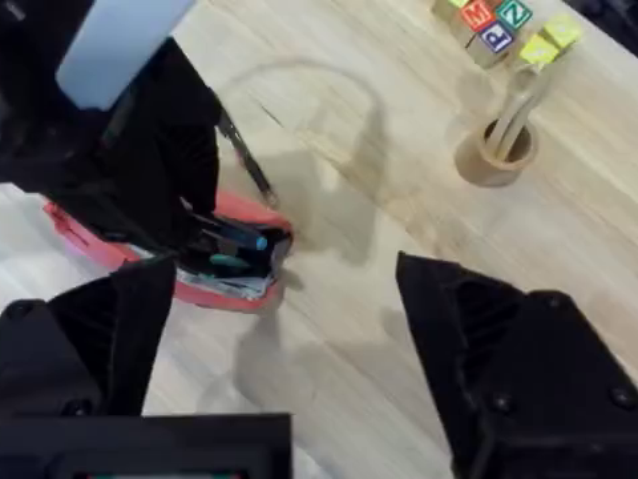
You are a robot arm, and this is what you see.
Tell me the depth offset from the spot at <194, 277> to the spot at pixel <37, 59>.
approx. -9.8 inches

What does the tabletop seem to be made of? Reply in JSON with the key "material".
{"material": "wood"}

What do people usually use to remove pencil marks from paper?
An eraser

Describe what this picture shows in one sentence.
A robot arm reaches over a pinkish-red pouch holding pens on a light table, with a small cup of sticks and some colourful letter blocks nearby.

